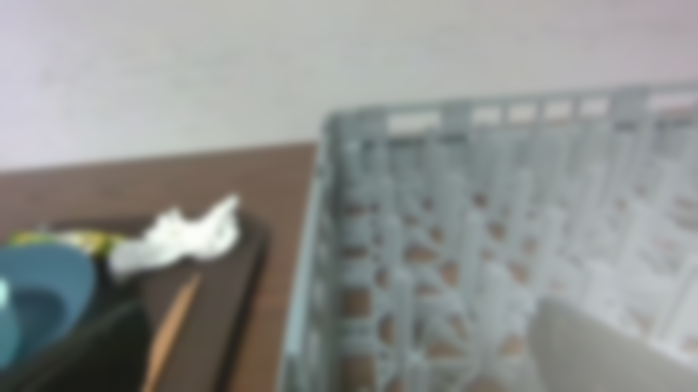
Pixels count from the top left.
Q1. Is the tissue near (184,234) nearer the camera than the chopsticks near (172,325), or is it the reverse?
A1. The chopsticks.

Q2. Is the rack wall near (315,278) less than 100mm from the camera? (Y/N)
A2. N.

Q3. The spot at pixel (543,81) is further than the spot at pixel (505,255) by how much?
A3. Roughly 248mm.

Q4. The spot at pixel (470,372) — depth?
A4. Roughly 248mm.

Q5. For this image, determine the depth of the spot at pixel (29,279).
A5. Roughly 346mm.

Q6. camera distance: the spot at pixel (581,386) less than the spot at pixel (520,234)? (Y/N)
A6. Y.

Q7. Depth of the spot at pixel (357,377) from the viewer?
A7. Roughly 258mm.

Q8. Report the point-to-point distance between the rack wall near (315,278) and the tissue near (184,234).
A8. Roughly 215mm.

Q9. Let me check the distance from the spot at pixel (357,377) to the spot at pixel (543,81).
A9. Roughly 523mm.

